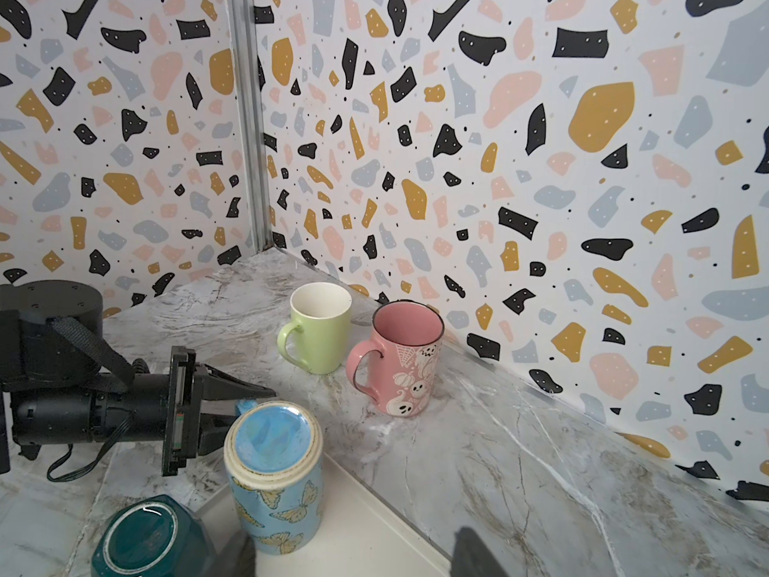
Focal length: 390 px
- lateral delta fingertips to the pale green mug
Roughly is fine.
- Left: 4 centimeters.
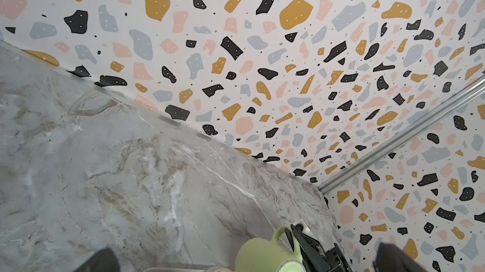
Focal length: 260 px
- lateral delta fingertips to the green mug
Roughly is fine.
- Right: 3 centimeters.
